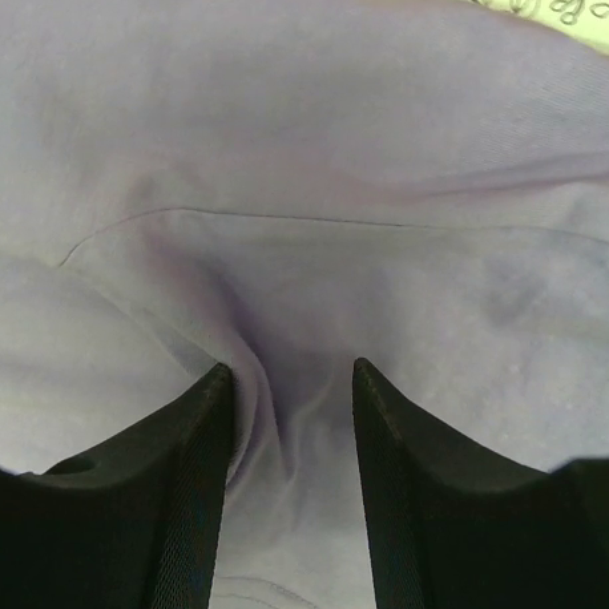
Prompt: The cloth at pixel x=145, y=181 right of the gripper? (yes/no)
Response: no

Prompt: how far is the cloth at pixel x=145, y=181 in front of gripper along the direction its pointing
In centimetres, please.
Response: That'd be 3.6 centimetres.

